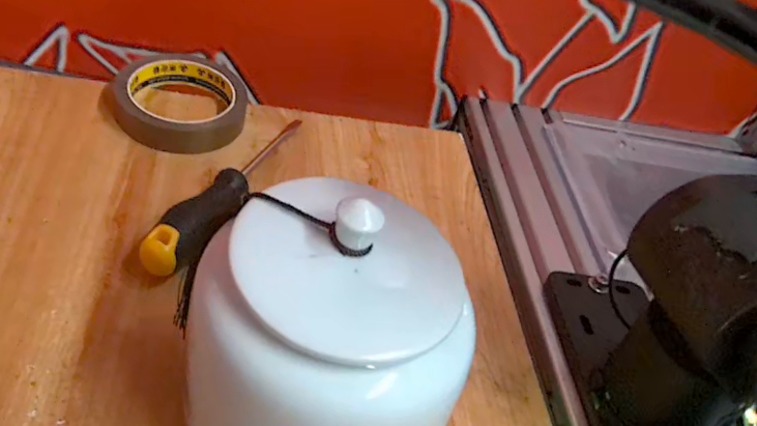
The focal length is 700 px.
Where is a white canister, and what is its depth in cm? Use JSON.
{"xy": [330, 340], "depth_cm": 25.7}
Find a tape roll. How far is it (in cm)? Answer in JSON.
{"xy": [165, 72], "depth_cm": 55.7}
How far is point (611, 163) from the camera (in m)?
0.597
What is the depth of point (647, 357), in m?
0.367
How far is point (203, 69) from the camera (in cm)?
56.3
